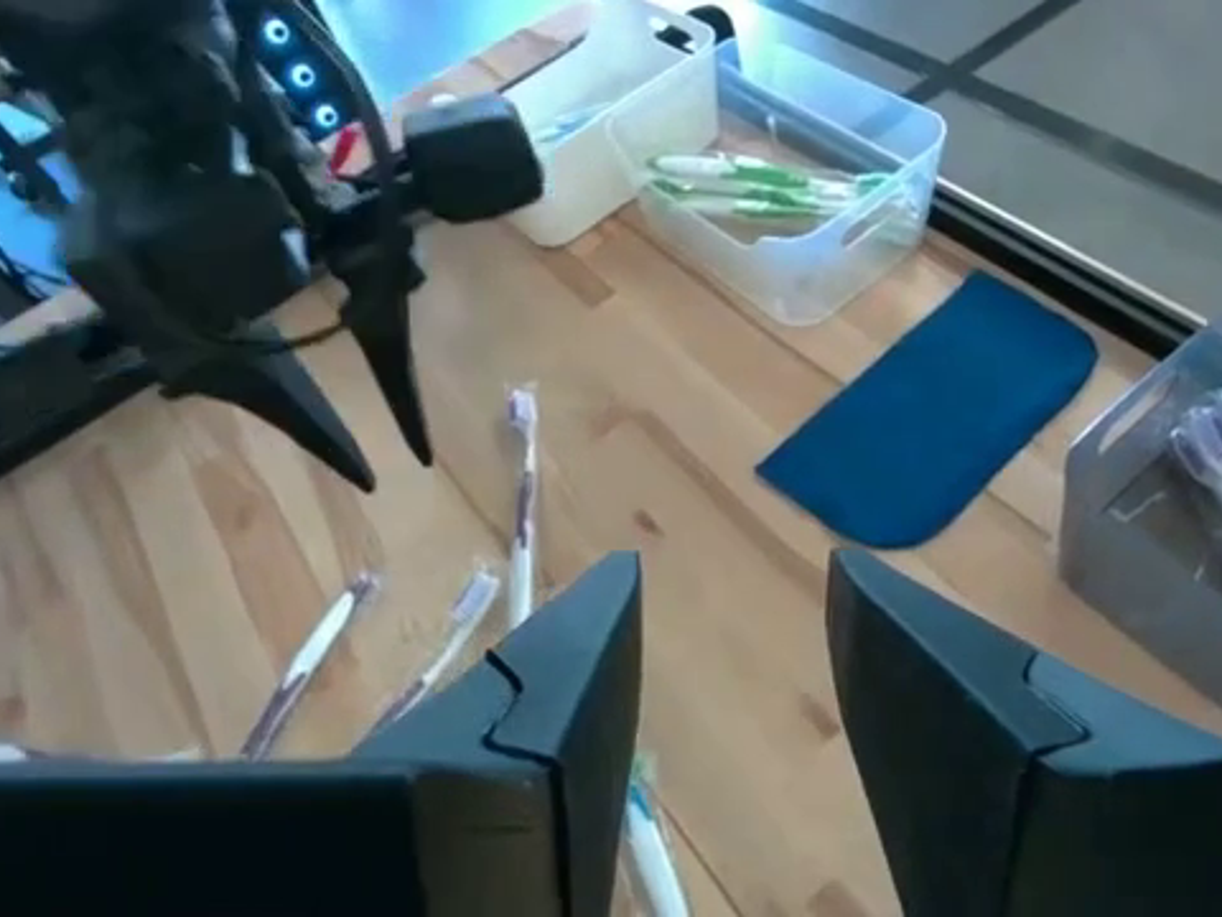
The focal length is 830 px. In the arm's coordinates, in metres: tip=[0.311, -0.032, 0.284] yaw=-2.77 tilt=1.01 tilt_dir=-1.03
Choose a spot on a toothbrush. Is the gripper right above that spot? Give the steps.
Toothbrush: pixel (306, 661)
Spot straight below the gripper: (884, 906)
Gap right in the picture ≈ -0.290 m
Gap up in the picture ≈ 0.125 m
Picture right, in the arm's axes = (cos(yaw), sin(yaw)) = (cos(-2.77), sin(-2.77)) = (-0.932, -0.363)
Picture up, in the arm's axes = (-sin(yaw), cos(yaw)) = (0.363, -0.932)
Move = gap right × picture right + gap up × picture up = -0.290 × (-0.932, -0.363) + 0.125 × (0.363, -0.932) = (0.316, -0.011) m
Target = tip + move = (0.311, -0.032) + (0.316, -0.011) = (0.627, -0.043) m
Length of the move = √(0.316² + (-0.011)²) = 0.316 m
Lined up (within 0.02 m)? 0.316 ≥ 0.02, so no
